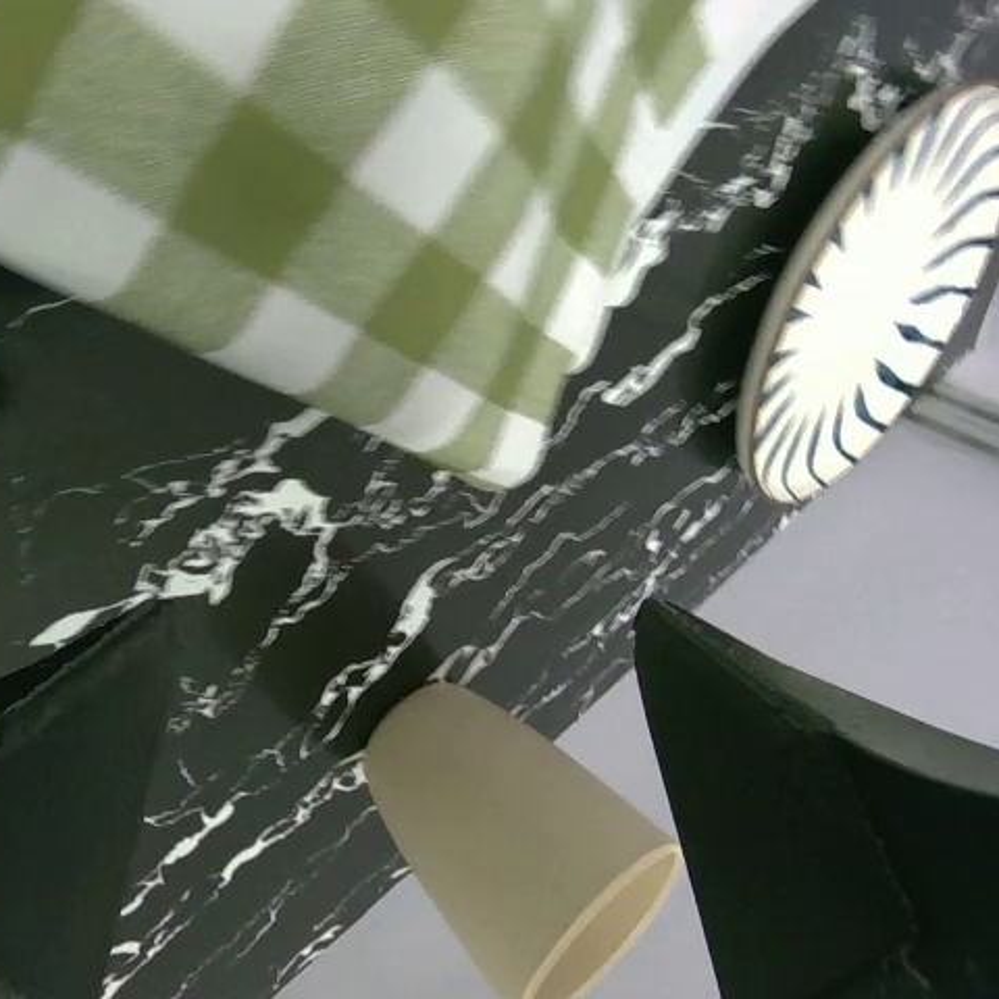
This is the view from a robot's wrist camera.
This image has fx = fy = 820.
Q: I need to know which of the fabric near (369, 202) and the beige cup is closer to the gripper fingertips.
A: the fabric
B: the beige cup
A: A
